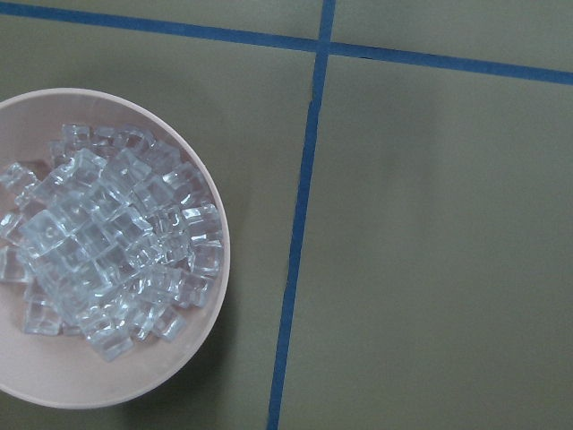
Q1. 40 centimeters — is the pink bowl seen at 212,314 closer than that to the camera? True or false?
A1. True.

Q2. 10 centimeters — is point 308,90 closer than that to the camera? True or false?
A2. False.

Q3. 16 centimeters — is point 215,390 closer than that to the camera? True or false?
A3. False.

